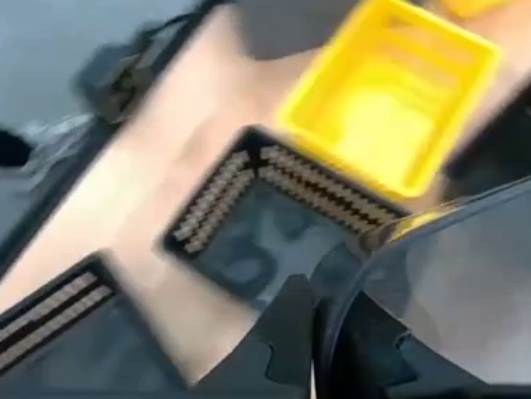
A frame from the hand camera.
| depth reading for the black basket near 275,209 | 14.2 inches. |
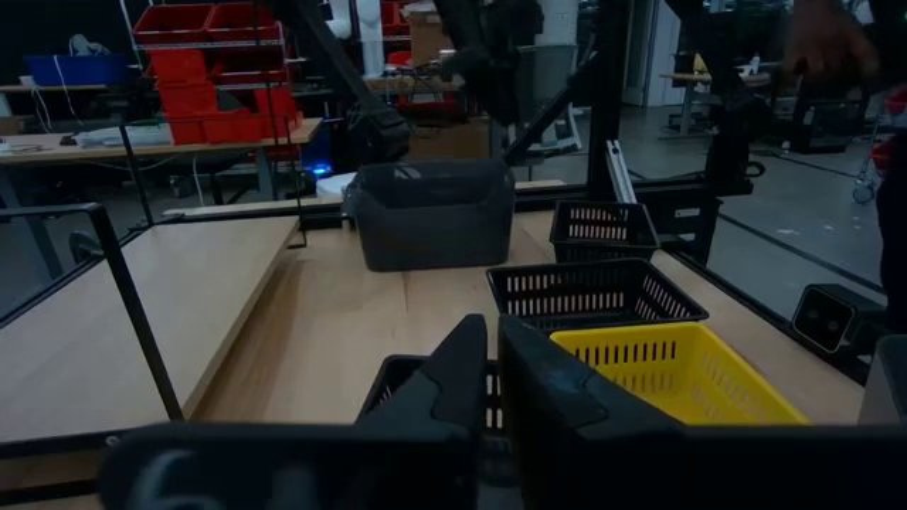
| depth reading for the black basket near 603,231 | 24.3 inches. |
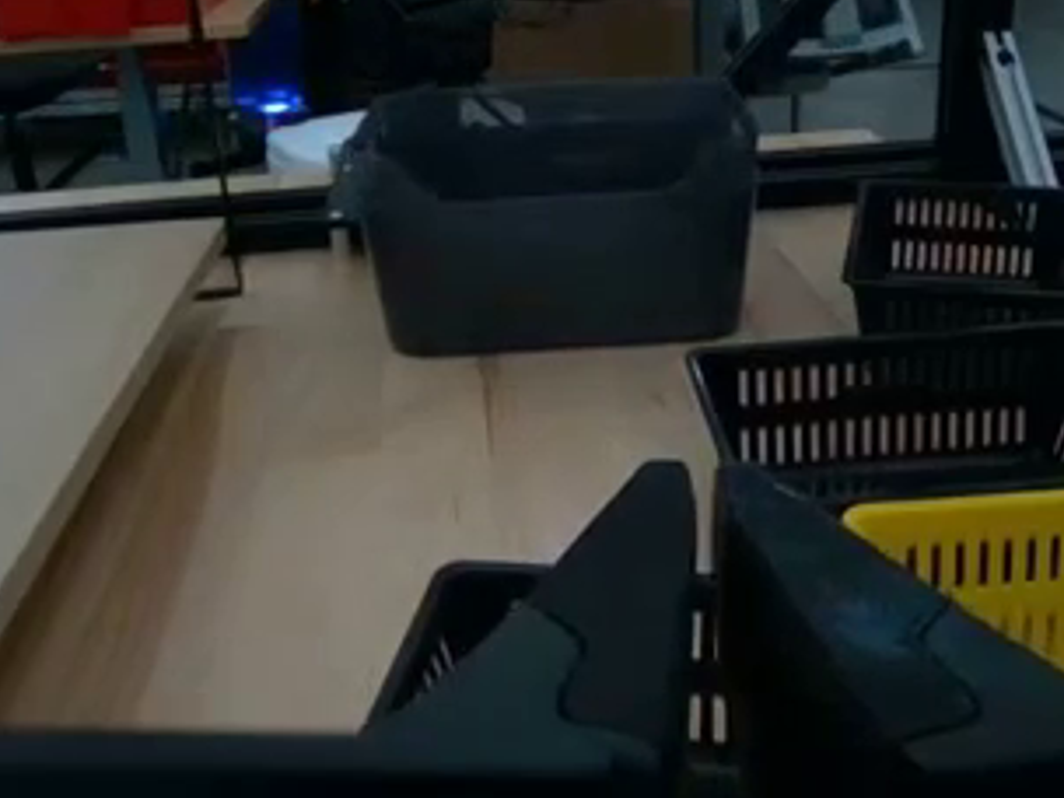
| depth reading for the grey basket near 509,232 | 21.1 inches. |
